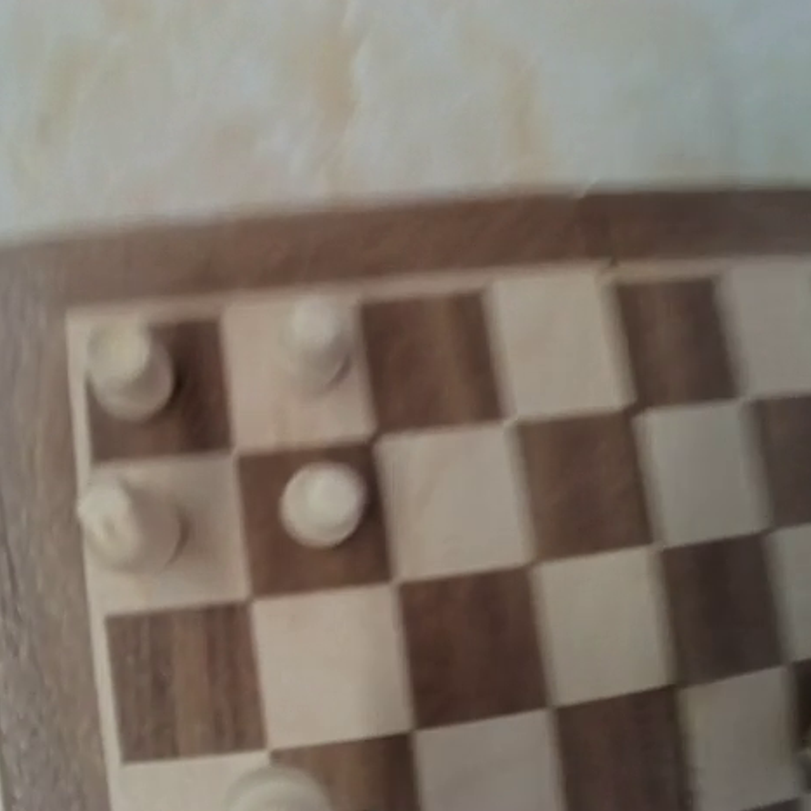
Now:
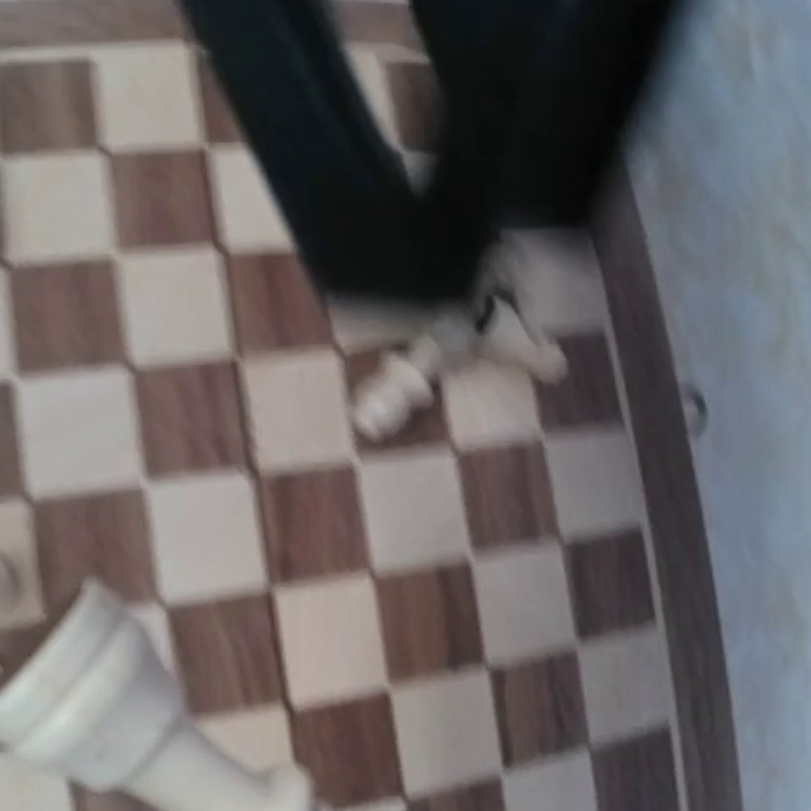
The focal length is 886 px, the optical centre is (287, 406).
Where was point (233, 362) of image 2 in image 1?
[666, 695]
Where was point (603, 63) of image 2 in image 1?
moved
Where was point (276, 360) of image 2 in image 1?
[714, 688]
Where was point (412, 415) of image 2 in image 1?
out of view
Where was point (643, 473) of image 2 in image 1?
out of view
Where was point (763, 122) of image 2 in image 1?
out of view
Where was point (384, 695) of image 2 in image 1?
out of view
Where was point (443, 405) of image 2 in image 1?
out of view
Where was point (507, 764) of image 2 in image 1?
out of view
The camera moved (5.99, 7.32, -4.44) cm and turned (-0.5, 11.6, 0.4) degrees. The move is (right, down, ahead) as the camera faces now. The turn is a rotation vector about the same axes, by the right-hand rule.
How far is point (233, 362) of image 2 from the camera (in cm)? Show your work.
Same point in image 1: (666, 695)
Lens distortion: too large to triangulate
Depth by eye ≈ 23.8 cm
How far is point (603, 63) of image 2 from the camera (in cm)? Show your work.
Same point in image 1: it moved, so can't triangulate
Depth by eye ≈ 6.7 cm
